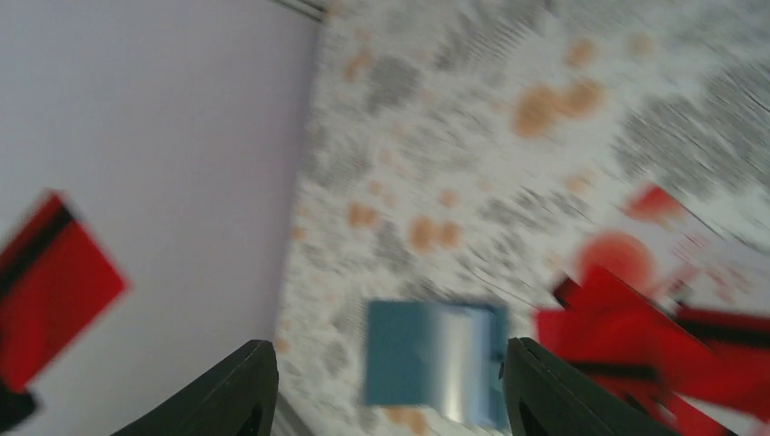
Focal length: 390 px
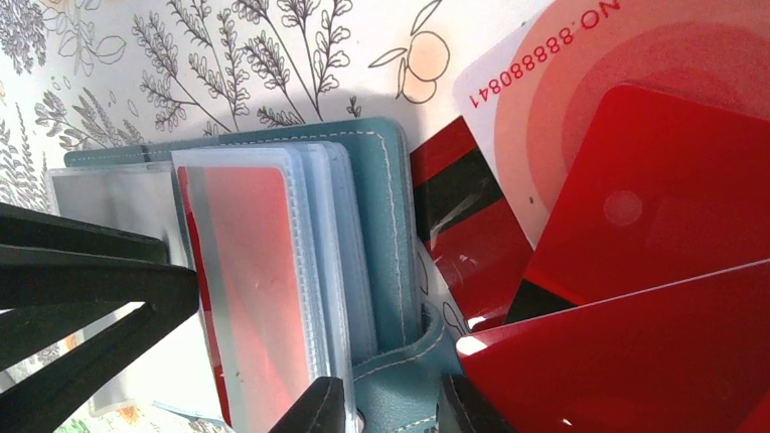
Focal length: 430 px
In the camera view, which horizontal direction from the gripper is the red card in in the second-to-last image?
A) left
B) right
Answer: A
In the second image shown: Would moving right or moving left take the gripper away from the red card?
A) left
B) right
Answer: A
